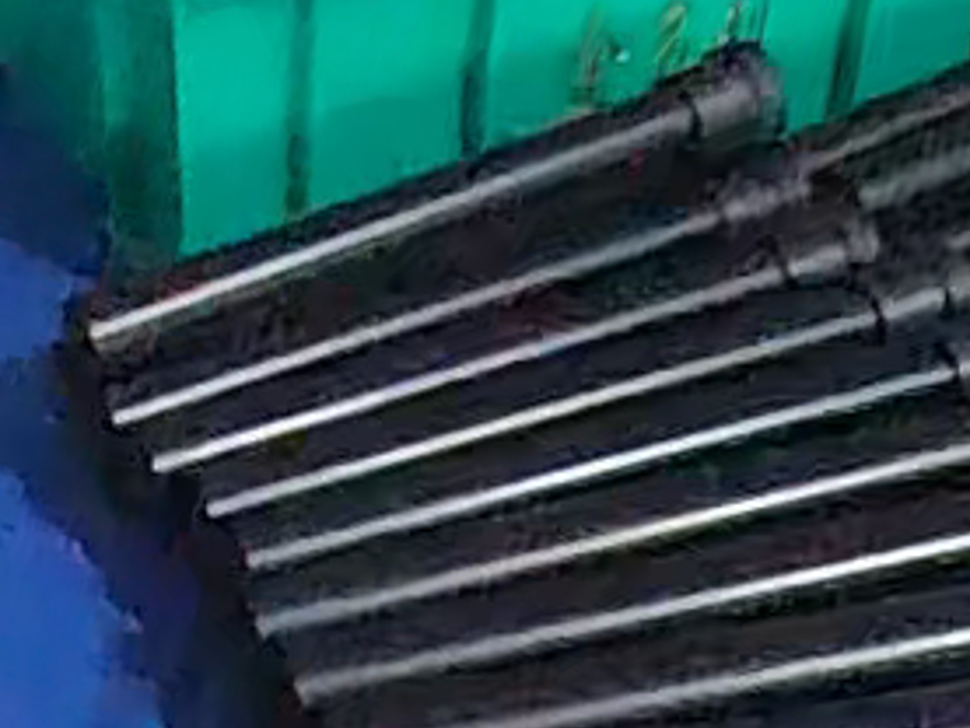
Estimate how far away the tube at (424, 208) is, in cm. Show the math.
Edge pixels: (84, 324), (773, 79)
Actual span ~ 22.5 cm
Span in pixels = sqrt((773 - 84)**2 + (324 - 79)**2) = 731 px
Focal length ~ 1990 px
Depth = focal length * actual span / span in pixels = 1990 * 22.5 / 731 = 61.3 cm
